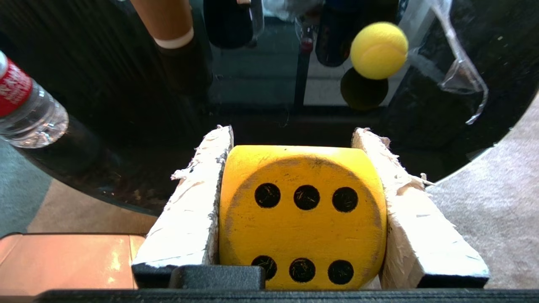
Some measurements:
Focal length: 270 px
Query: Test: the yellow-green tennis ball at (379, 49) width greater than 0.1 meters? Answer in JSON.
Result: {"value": false}
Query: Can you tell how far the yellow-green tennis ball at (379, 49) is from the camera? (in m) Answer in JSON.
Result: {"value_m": 0.312}
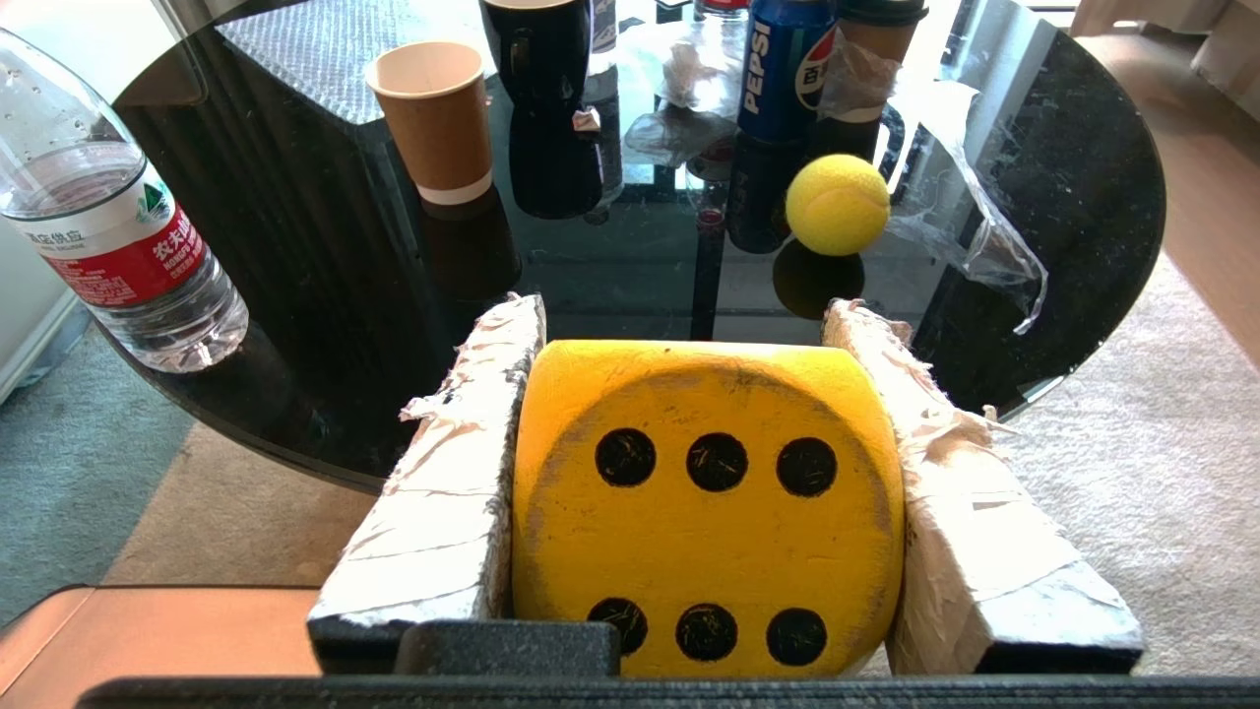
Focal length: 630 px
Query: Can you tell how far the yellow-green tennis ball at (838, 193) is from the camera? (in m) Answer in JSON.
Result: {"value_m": 0.394}
